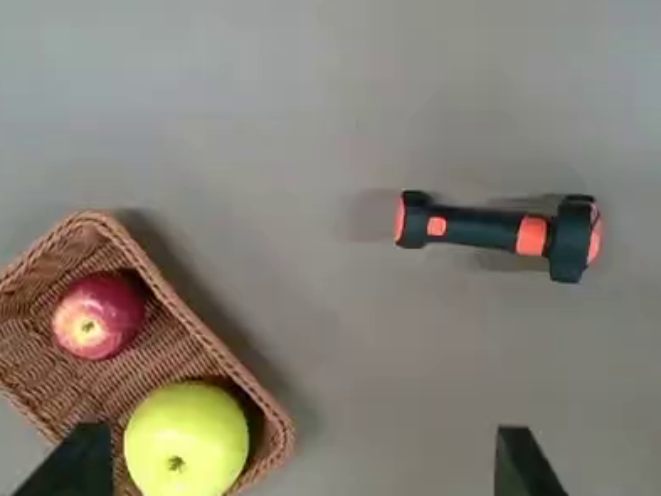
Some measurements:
Input: remaining fingertip advance to the scanner? Tell me briefly.
Output: Around 15.8 inches to go.
Input: Side of the scanner with respect to the end effector: left or right? Tell me briefly.
Output: Should be right.
